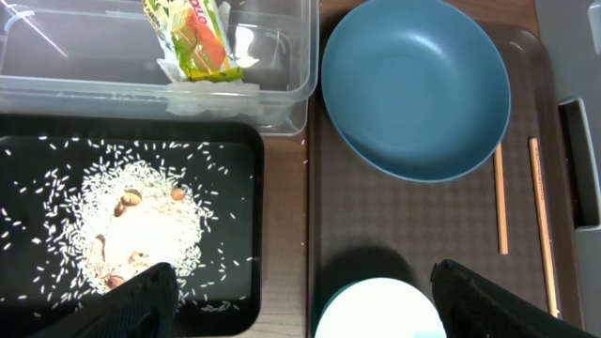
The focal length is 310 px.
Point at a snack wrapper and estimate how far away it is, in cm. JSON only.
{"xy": [186, 23], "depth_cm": 25.2}
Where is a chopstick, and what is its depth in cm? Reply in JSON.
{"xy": [535, 160], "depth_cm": 35.5}
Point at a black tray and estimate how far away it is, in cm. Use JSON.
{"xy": [34, 159], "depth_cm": 29.2}
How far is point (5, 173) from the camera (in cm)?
28.7
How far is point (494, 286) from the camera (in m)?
0.07
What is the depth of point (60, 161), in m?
0.29
